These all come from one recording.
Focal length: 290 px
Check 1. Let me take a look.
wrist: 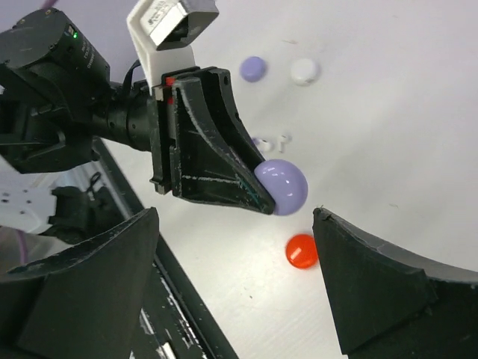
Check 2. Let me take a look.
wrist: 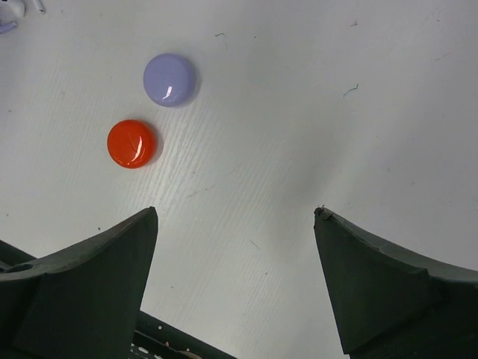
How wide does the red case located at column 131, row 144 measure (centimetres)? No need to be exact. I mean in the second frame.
5 cm.

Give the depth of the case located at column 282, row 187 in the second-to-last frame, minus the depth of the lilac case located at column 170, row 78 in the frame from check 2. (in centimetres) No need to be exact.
-5 cm.

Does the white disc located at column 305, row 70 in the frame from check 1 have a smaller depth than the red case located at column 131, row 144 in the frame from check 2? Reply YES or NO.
NO.

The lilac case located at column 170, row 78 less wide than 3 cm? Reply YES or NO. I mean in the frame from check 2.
NO.

